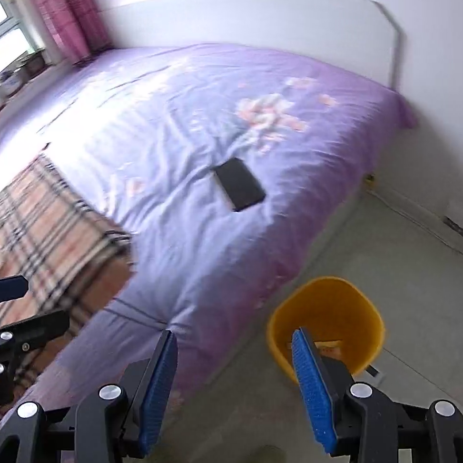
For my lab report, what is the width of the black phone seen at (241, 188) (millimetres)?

73 millimetres

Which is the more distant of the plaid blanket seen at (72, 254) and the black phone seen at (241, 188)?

The black phone

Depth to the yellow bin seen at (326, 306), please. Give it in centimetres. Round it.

69 centimetres

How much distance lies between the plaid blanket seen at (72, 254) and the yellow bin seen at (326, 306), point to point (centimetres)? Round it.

59 centimetres

